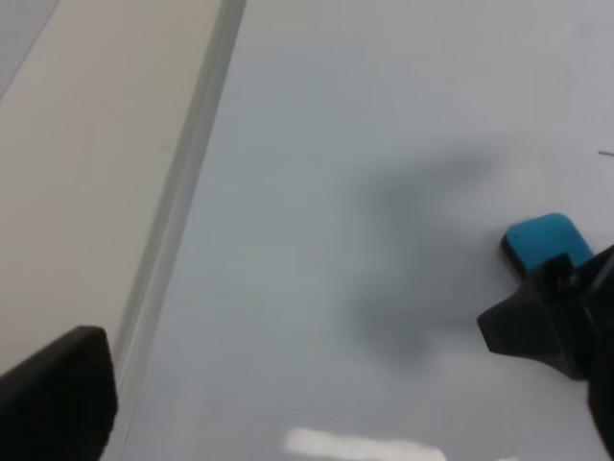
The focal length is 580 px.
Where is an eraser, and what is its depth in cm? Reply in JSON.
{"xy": [546, 243], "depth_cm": 36.5}
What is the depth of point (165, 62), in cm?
48.6
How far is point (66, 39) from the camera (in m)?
0.497
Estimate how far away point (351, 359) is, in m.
0.332
